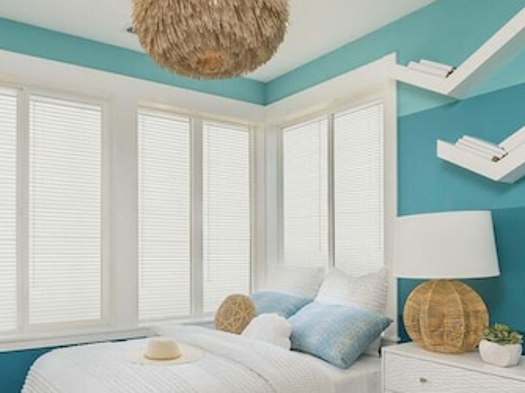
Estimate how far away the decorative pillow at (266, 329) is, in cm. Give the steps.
Edges: (242, 332), (291, 346)
Physical size ≈ 31.4 cm
Size in pixels = √((291 − 242)² + (346 − 332)²) = 51 px
Focal length ≈ 470 px
Distance from the camera = focal length × physical size / size in pixels = 470 × 31.4 / 51 = 289.4 cm
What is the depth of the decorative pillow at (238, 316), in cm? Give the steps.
Edges: (215, 313), (257, 313)
Physical size ≈ 29.5 cm
Size in pixels = 257 − 215 = 42 px
Distance from the camera = focal length × physical size / size in pixels = 470 × 29.5 / 42 = 330.1 cm
